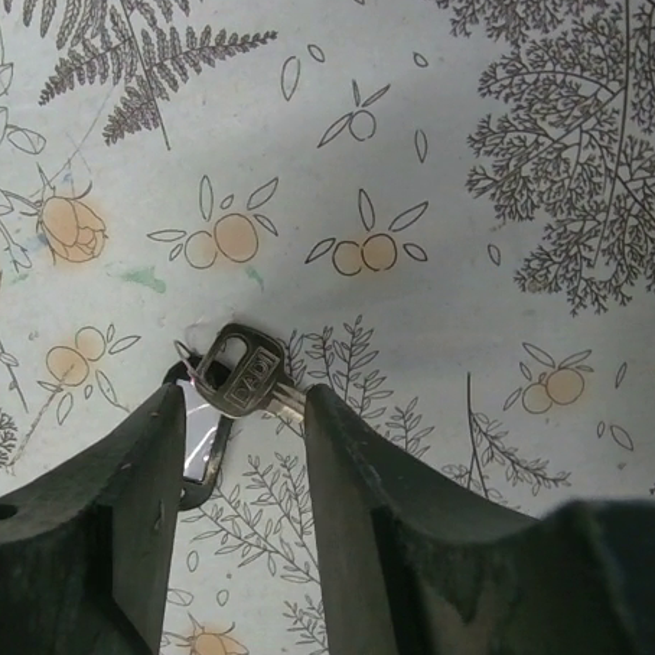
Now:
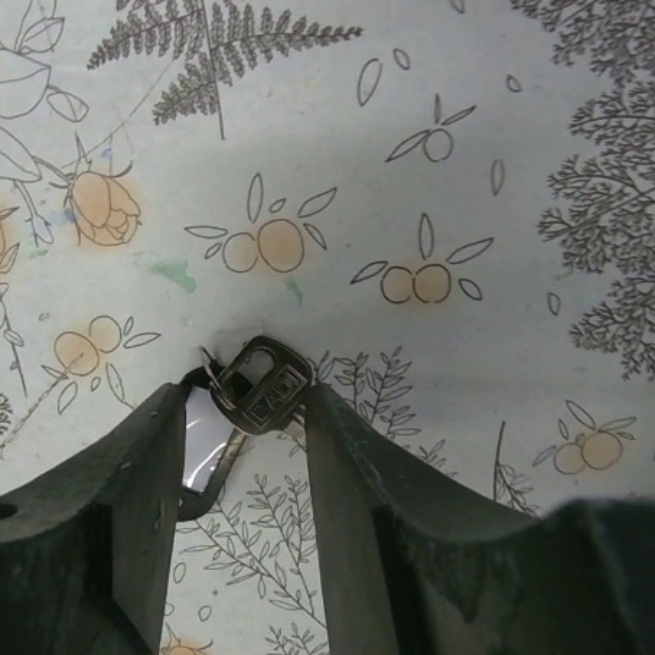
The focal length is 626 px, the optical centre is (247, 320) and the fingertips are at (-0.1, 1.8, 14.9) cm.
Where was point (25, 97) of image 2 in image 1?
out of view
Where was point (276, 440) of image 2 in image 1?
[261, 420]
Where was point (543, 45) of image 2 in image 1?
[440, 21]
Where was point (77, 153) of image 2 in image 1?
[41, 182]
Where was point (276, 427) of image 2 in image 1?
[258, 407]
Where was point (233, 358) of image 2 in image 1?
[208, 348]
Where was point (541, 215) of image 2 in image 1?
[468, 174]
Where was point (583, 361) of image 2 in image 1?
[531, 304]
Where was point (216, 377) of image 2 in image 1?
[195, 368]
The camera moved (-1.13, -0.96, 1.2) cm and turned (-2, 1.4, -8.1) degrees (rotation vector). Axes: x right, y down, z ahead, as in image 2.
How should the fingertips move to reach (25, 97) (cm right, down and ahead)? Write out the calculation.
In image 1: out of view, so can't triangulate
Estimated depth: about 14.6 cm
Right of the camera = (x - centre x) * depth / focal length = (25 - 247) * 14.6 / 626 = -5.2 cm
Down from the camera = (y - centre y) * depth / focal length = (97 - 320) * 14.6 / 626 = -5.2 cm
From the fingertips = (right, down, depth) - fingertips = (-5.2, -5.2, 14.6) - (-0.1, 1.8, 14.9) = (-5.1, -7.0, -0.3) cm
Would the fingertips close on that exact spot? no
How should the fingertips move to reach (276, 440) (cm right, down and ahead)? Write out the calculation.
In image 1: (261, 420)
Lens distortion: small
Corrected for the turn = (261, 420) rotated by (2, -1.4, 8.1) degrees = (233, 398)
Shift in x = 233 - 276 = -43 px
Pixels from centre = 233 - 247 = -14 px
Depth = (focal length * move right - pixels from centre * move ahead) / shift = (626 * (-1.13) - (-14) * 1.2) / (-43) = (-707.38 - (-16.8)) / (-43) = -690.58 / (-43) = 16.1 cm
Right of the camera = (x - centre x) * depth / focal length = (276 - 247) * 16.1 / 626 = 0.7 cm
Down from the camera = (y - centre y) * depth / focal length = (440 - 320) * 16.1 / 626 = 3.1 cm
From the fingertips = (right, down, depth) - fingertips = (0.7, 3.1, 16.1) - (-0.1, 1.8, 14.9) = (0.8, 1.3, 1.2) cm
Would the fingertips close on that exact spot? maybe
